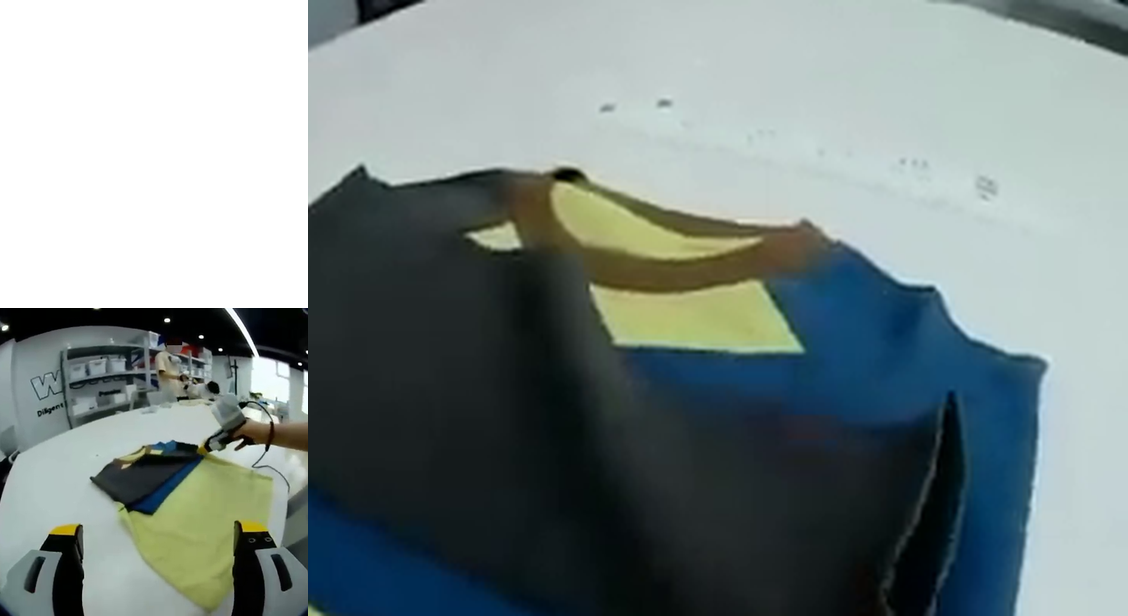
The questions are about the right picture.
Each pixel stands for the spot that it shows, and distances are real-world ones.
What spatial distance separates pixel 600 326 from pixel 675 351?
0.089 feet

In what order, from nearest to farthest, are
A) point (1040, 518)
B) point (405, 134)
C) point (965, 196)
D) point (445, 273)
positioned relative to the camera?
point (1040, 518) < point (445, 273) < point (965, 196) < point (405, 134)

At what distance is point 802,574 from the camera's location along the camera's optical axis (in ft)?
0.476

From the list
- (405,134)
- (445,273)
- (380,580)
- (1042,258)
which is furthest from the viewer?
(405,134)

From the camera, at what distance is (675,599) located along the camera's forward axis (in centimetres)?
14.1

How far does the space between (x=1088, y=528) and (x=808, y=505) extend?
0.087 m

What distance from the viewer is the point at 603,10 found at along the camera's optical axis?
2.045ft

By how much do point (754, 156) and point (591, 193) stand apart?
0.319ft

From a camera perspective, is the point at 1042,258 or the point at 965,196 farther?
the point at 965,196

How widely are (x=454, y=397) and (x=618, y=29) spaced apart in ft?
1.504

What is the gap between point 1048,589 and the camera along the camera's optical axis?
0.147 metres

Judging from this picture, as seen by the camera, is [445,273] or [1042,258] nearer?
[445,273]

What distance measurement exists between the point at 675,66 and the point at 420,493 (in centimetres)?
38.4

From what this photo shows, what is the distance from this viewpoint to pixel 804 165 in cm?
33.6

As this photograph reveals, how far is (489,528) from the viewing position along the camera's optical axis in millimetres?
157

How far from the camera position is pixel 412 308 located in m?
0.227

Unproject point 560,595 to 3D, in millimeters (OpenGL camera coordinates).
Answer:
(-40, -67, -143)

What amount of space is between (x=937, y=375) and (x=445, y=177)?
0.258m

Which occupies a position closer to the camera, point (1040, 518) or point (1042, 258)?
point (1040, 518)

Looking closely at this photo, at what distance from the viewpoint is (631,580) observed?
0.478ft

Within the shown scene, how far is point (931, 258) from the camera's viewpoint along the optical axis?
0.272 metres

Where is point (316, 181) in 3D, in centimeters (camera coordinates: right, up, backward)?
(-24.1, 7.9, -33.0)

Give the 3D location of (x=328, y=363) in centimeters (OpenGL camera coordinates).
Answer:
(-13.9, -1.6, -20.2)
